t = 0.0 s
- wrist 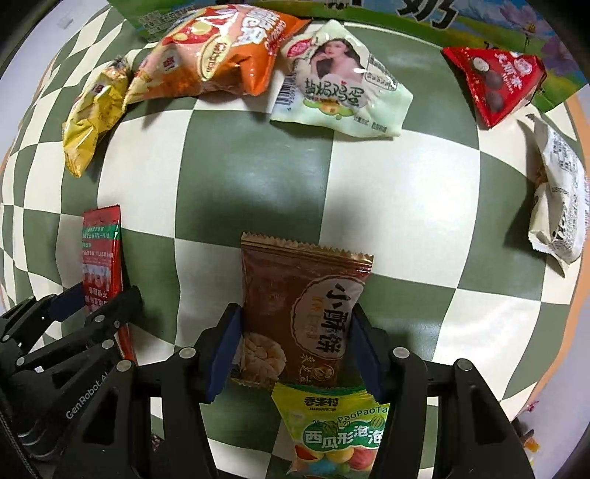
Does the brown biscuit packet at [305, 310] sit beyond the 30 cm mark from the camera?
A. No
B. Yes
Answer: A
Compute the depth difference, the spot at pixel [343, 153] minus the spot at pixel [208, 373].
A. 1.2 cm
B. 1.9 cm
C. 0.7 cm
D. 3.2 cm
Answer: D
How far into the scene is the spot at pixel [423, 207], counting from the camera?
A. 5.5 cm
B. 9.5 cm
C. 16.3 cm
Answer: B
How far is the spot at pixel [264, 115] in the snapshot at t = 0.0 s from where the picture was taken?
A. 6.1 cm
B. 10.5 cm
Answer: B
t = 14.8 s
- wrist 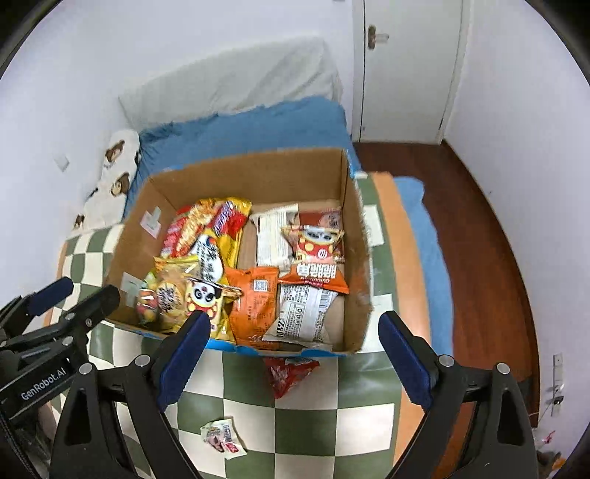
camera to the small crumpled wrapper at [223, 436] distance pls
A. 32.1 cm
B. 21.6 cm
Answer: B
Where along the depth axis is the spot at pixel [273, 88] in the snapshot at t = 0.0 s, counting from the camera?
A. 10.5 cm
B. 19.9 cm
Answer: A
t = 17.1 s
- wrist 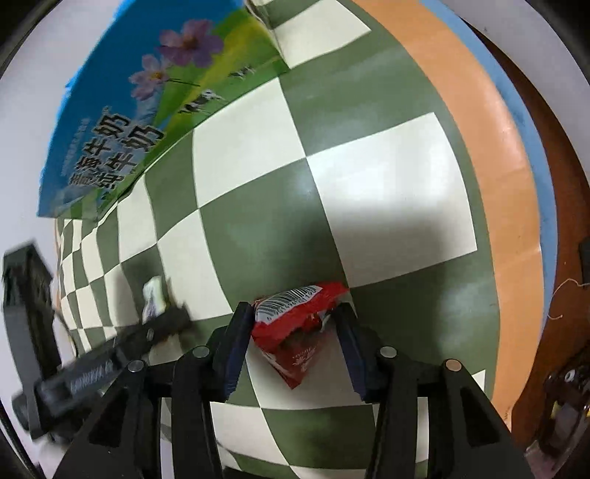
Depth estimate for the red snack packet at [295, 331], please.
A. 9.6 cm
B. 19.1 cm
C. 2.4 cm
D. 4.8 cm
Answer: A
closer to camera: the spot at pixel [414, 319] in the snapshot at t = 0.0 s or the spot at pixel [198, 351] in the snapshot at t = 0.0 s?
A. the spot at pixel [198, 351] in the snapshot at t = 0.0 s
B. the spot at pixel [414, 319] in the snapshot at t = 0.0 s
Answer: A
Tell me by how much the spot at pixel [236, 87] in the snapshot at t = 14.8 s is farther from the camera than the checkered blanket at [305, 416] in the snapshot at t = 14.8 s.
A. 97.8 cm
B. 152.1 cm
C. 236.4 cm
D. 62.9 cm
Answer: A
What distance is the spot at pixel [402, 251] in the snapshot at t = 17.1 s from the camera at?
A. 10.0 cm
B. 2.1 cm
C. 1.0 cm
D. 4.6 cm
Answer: A
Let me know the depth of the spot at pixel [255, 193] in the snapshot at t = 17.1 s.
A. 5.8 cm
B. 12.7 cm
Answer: B
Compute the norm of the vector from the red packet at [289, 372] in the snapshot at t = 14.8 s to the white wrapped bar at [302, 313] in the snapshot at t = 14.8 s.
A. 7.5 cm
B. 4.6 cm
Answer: A
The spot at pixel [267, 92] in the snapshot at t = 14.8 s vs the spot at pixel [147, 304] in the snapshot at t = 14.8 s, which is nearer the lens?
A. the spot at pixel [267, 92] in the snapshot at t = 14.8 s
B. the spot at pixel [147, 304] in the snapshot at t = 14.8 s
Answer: B
